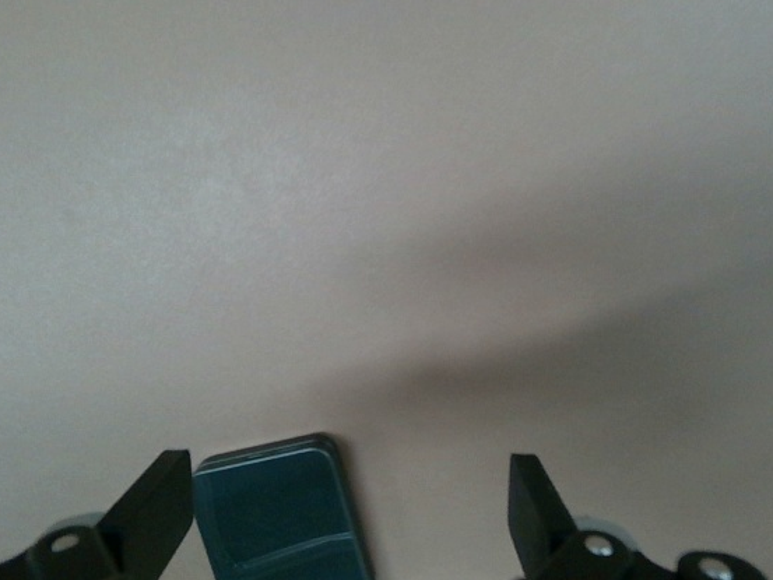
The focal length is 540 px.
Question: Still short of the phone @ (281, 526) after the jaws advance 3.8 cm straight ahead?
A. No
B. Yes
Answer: B

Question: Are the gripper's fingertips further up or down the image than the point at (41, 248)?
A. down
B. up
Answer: A

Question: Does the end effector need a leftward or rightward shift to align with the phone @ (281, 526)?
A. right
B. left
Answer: B

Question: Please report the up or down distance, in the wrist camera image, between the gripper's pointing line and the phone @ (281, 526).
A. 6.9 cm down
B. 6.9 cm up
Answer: A

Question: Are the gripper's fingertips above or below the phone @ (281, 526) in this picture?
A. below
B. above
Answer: B

